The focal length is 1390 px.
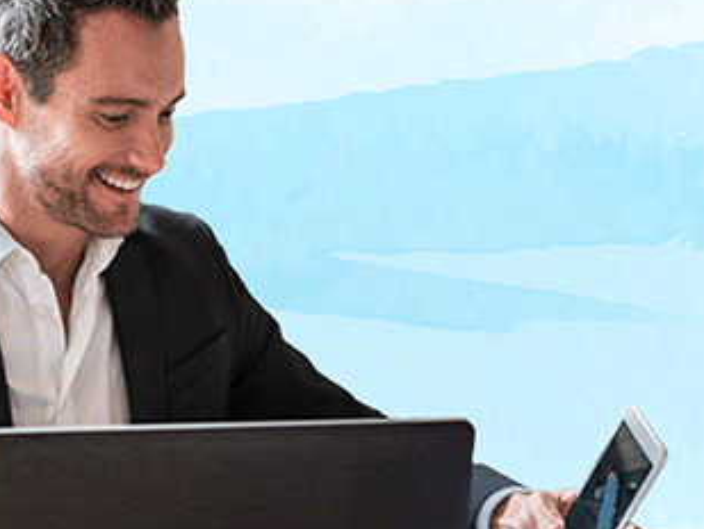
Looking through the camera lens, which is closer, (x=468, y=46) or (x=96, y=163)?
(x=96, y=163)

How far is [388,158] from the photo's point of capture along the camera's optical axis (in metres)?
3.60

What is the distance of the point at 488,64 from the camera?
3.55m

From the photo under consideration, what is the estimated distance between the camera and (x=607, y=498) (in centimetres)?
151

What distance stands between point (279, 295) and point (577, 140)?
876 mm

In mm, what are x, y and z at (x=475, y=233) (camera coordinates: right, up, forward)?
(317, 79, 3592)

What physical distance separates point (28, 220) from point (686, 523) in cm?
237

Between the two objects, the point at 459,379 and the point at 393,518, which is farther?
the point at 459,379

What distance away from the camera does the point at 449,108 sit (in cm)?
358

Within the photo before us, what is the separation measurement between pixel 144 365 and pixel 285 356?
0.88ft

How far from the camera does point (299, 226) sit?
367 cm

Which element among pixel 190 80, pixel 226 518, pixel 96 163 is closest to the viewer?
pixel 226 518

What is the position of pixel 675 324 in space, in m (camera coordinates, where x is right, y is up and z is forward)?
(0.82, -0.15, 3.52)

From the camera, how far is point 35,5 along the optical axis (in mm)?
1636

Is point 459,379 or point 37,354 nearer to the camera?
point 37,354

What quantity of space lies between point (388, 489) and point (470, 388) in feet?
8.53

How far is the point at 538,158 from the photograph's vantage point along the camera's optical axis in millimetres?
3624

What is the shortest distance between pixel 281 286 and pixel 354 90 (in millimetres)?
546

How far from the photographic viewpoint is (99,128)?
1.65 m

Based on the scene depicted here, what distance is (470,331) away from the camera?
3.61 meters

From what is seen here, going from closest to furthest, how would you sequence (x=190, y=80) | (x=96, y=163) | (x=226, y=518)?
(x=226, y=518), (x=96, y=163), (x=190, y=80)

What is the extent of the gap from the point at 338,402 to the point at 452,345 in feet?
5.81

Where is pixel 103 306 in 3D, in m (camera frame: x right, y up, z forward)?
(-0.31, -0.05, 1.76)
